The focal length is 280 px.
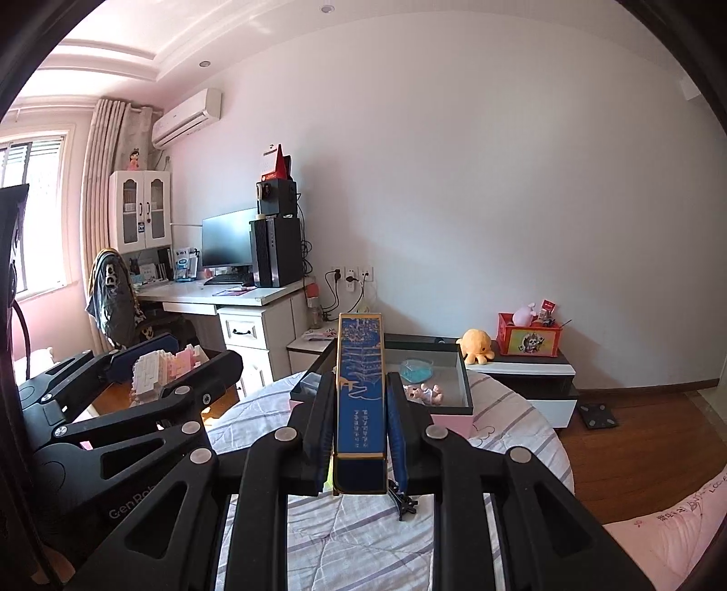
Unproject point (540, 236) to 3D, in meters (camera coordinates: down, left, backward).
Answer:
(-0.409, -0.991, -1.249)

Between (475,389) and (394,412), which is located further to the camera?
(475,389)

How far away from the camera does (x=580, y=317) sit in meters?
1.27

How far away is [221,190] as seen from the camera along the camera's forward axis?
70.35 inches

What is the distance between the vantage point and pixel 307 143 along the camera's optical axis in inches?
59.32

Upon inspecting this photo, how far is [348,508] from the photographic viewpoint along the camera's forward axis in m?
0.27

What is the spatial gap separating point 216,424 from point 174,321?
1533mm

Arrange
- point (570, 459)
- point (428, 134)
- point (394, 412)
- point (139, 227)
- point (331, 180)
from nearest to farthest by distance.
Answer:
point (394, 412), point (570, 459), point (428, 134), point (331, 180), point (139, 227)

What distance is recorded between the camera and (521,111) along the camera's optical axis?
1.07 m

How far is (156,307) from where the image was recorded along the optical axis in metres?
1.60

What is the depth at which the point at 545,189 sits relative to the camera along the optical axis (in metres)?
1.17

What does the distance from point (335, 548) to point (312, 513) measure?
0.06 m

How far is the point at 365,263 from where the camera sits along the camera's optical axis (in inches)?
62.96

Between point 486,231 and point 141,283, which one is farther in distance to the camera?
point 141,283

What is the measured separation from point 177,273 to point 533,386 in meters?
2.68

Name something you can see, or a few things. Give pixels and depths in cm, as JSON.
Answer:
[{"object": "blue box", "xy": [360, 396], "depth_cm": 9.8}, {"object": "tray", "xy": [464, 380], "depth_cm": 45.3}]

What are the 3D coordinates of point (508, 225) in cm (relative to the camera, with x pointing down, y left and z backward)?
(-46.2, -80.7, -129.6)

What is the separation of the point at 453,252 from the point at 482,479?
1497 millimetres
